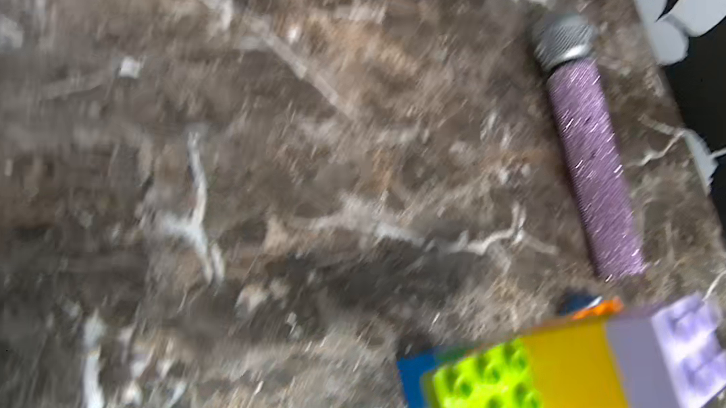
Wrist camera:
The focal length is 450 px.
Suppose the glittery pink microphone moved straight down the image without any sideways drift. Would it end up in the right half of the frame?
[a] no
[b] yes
b
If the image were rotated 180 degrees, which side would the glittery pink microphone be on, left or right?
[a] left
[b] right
a
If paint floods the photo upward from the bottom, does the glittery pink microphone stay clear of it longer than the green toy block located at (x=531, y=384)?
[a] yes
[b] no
a
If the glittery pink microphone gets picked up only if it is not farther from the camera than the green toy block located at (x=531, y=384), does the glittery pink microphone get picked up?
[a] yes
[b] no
b
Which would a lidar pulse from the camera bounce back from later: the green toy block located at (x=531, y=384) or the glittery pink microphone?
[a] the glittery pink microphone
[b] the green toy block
a
